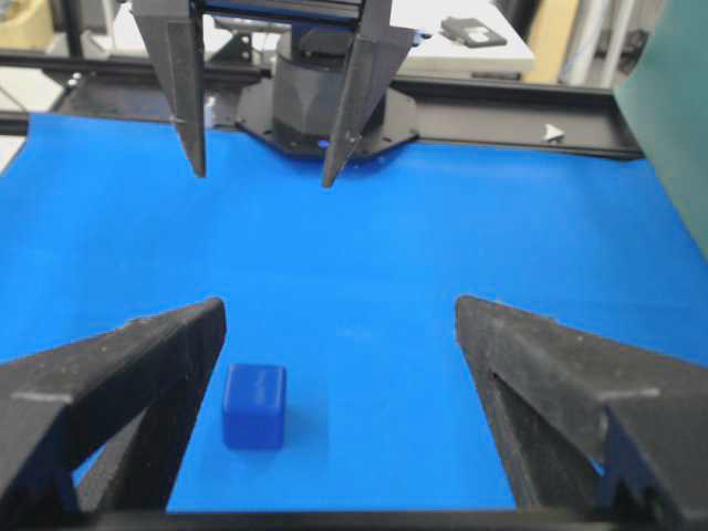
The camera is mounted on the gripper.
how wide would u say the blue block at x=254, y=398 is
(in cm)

That'd be about 4cm.

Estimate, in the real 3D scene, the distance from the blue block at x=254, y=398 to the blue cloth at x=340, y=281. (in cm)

Close to 18cm.

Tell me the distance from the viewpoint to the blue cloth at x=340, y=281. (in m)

Roughly 0.60m from the viewpoint.

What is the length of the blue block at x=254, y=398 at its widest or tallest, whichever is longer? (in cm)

Roughly 5cm at its longest.

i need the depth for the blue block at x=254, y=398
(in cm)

44cm from the camera.

